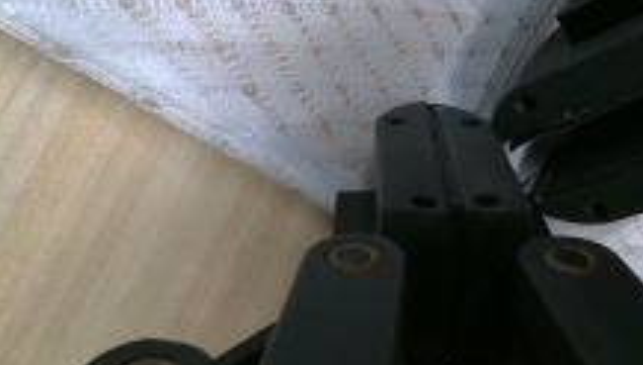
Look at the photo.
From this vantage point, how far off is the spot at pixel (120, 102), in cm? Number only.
10.0
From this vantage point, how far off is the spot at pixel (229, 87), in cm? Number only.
10.2
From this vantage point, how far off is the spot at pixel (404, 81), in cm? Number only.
11.0
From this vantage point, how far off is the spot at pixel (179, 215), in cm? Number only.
10.4
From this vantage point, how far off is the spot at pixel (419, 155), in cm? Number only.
8.4
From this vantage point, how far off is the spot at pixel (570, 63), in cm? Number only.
9.0
